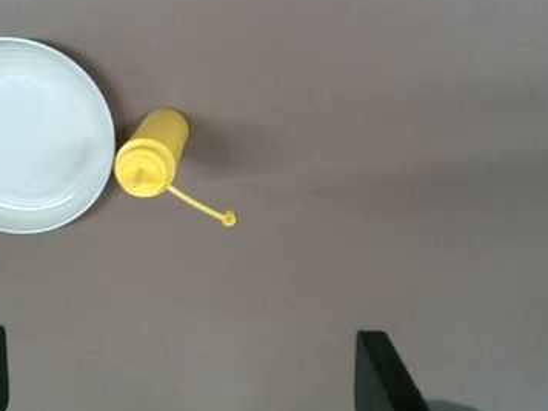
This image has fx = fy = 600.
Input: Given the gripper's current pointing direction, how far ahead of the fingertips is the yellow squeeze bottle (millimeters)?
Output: 287 mm
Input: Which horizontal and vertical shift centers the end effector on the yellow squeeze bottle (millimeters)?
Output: left by 44 mm, then up by 3 mm
